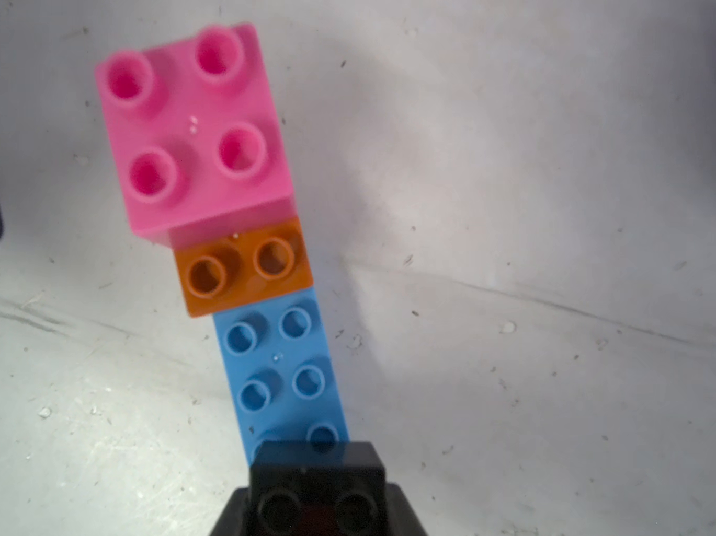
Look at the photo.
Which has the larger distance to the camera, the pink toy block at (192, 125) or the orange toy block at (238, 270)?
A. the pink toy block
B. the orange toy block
B
